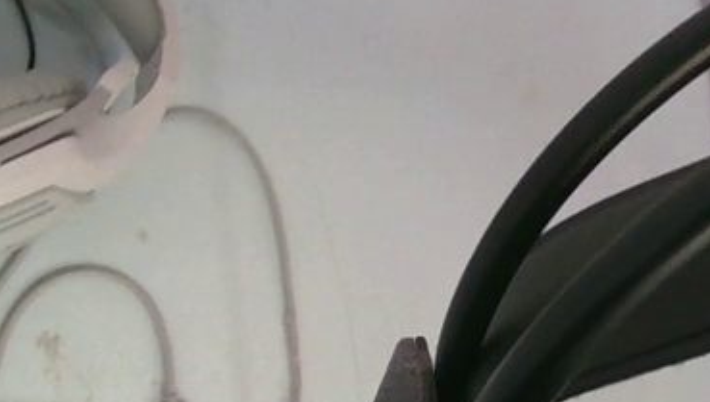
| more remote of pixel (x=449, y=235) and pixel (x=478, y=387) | Pixel (x=449, y=235) |
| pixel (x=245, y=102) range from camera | 500 millimetres |
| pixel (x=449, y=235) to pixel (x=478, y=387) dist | 454 millimetres |
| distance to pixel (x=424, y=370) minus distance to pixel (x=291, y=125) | -389 millimetres |
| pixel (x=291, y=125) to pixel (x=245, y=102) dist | 31 millimetres |
